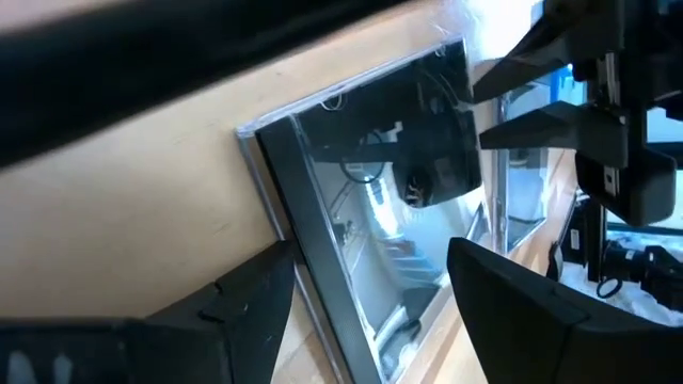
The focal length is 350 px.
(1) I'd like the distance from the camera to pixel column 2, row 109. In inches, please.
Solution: 2.7
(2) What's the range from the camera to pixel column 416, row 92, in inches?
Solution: 6.6
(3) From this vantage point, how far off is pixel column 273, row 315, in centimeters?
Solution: 8.3
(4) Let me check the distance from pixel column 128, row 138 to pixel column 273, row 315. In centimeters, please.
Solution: 5.6
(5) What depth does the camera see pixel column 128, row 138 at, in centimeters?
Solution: 8.4
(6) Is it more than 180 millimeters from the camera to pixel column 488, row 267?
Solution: no
